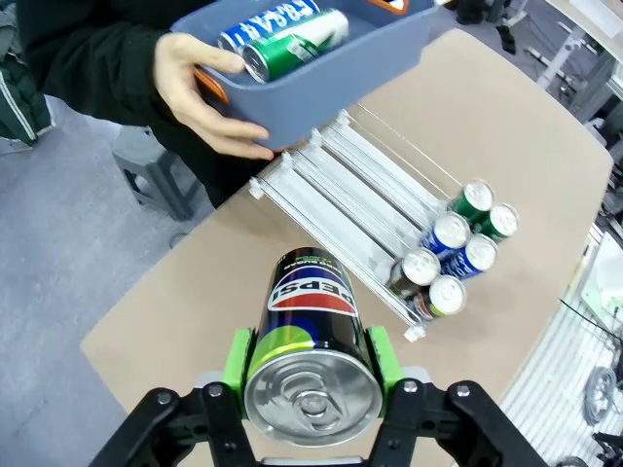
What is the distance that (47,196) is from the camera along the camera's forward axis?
1537 millimetres

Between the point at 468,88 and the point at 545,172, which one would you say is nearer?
the point at 545,172

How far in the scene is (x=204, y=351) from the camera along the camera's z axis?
1.700 feet

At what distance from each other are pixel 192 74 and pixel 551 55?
3.125 metres

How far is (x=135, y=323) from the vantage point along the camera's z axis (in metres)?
0.526

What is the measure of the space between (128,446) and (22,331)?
6.245 ft

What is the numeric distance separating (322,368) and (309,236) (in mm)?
483

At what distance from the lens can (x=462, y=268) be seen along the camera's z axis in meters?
0.459

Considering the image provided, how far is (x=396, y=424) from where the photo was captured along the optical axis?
85 mm

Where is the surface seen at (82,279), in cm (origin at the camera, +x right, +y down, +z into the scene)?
(-109.7, 20.9, 140.2)

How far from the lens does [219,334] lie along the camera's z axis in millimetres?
529

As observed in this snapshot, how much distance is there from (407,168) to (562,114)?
0.537 meters

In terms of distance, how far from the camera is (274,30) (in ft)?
1.279

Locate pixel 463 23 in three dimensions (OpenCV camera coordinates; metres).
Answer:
(1.168, -1.646, 2.193)

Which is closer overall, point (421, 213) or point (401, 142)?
point (421, 213)

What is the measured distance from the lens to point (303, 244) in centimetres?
58.4

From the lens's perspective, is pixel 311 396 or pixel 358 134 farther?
pixel 358 134
